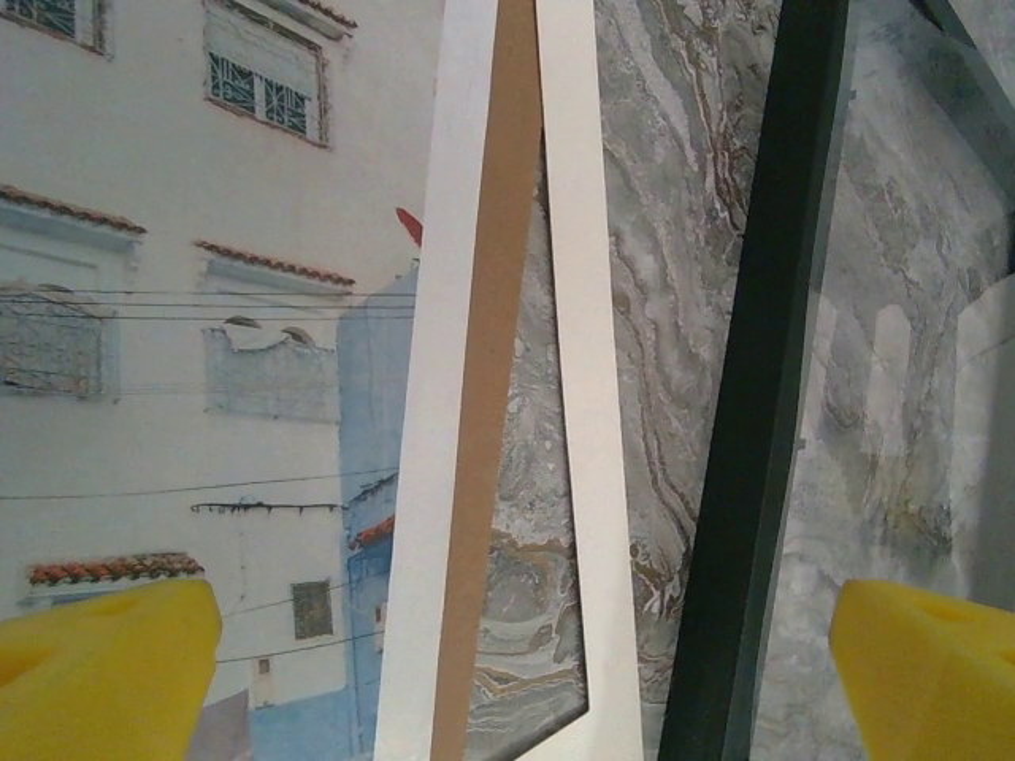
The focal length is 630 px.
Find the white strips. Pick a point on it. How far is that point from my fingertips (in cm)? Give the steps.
Where the fingertips would meet: at (524, 615), depth ~ 9.3 cm
White strips: at (436, 397), depth ~ 16.5 cm
Forward = object depth - fingertip depth = 16.5 - 9.3 = 7.2 cm
Right of the fingertips ~ -2.2 cm
Down from the fingertips ~ -3.1 cm
Total distance = sqrt(forward**2 + right**2 + down**2) = sqrt(7.2**2 + (-2.2)**2 + (-3.1)**2) = 8.1 cm
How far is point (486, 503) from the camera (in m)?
0.176
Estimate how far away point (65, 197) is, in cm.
11.5
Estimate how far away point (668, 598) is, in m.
0.230
